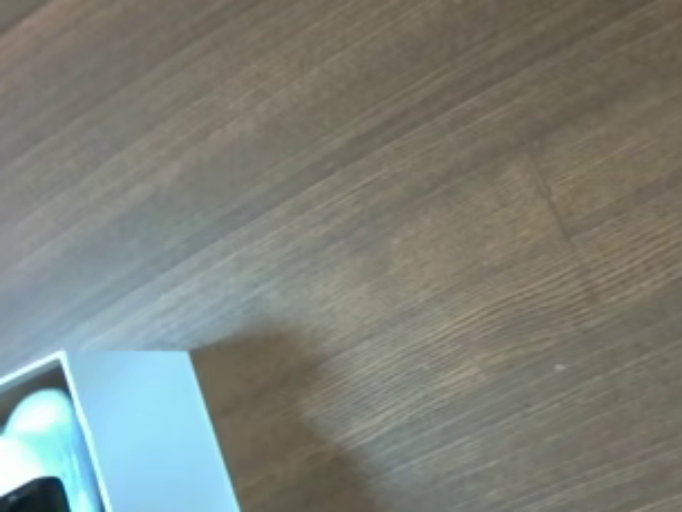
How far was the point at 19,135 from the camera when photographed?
548 mm

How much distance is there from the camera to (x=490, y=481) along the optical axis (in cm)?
38.5

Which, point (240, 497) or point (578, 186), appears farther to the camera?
point (240, 497)

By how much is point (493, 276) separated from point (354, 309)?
85 mm

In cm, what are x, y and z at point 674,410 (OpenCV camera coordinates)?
(17.1, 7.9, 35.3)

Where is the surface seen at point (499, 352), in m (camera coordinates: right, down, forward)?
(0.088, 0.053, 0.392)

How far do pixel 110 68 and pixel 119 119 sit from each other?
0.039 metres

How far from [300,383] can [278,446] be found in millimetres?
39

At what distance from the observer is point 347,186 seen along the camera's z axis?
1.449 feet

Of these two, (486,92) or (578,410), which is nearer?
(578,410)

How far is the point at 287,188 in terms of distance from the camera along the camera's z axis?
1.500 ft

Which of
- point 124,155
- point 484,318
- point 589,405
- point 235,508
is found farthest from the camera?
point 124,155

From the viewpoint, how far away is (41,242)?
0.526 meters

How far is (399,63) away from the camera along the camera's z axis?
1.440ft

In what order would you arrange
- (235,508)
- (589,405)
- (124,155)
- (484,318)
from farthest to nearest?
(124,155) → (235,508) → (484,318) → (589,405)

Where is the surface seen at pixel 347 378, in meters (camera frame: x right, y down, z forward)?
(0.006, 0.071, 0.425)

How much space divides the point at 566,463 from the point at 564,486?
0.012 meters

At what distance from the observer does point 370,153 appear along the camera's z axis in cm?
43.9

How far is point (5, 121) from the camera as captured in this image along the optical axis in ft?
1.818

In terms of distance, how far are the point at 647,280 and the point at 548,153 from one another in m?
0.089

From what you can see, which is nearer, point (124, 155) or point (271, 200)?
point (271, 200)

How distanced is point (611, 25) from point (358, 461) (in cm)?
28.6

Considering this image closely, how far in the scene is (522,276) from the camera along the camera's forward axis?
0.393 metres
